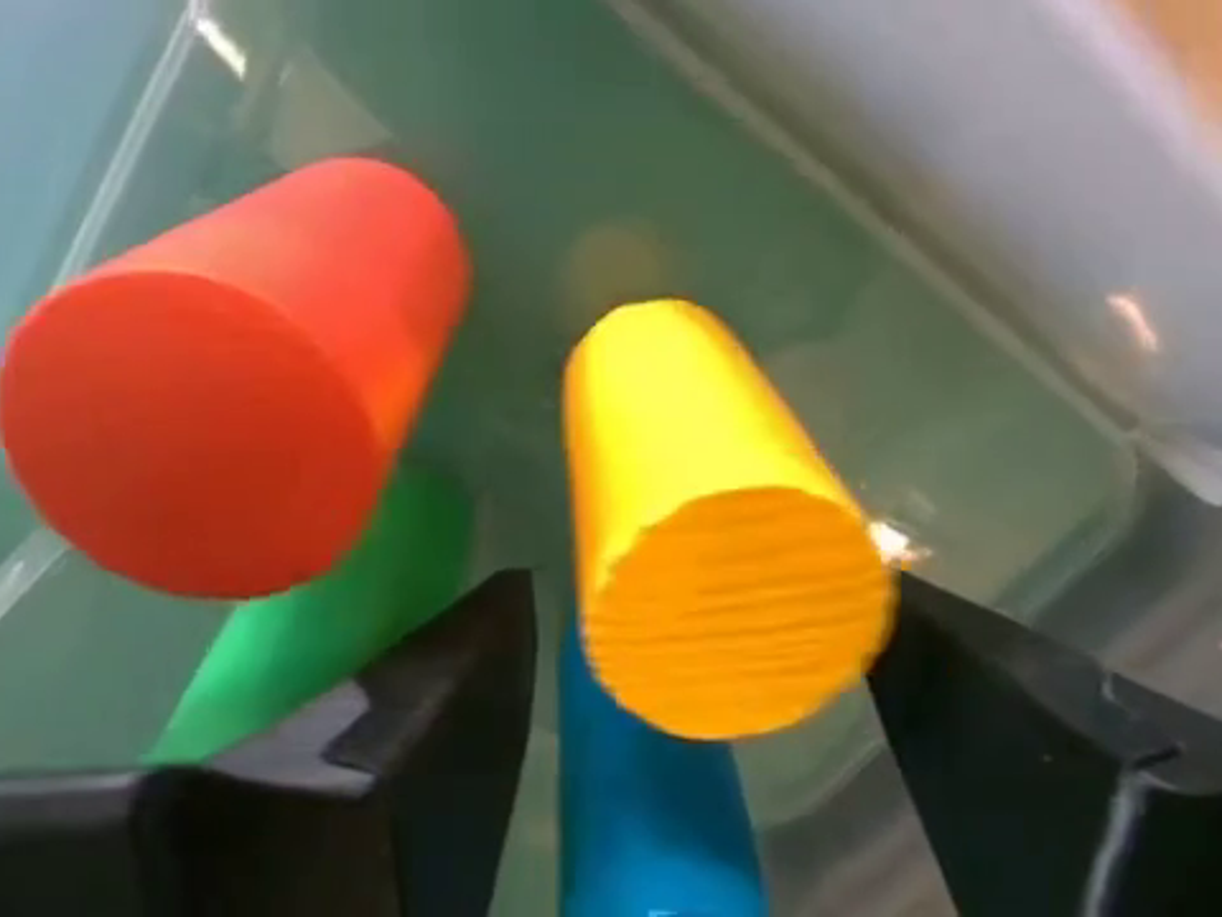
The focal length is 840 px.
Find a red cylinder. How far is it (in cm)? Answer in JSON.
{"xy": [217, 370], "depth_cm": 6.2}
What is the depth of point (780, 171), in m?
0.121
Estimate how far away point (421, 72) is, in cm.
11.1
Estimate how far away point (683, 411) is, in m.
0.084
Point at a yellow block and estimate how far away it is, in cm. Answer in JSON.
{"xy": [731, 574], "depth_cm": 7.1}
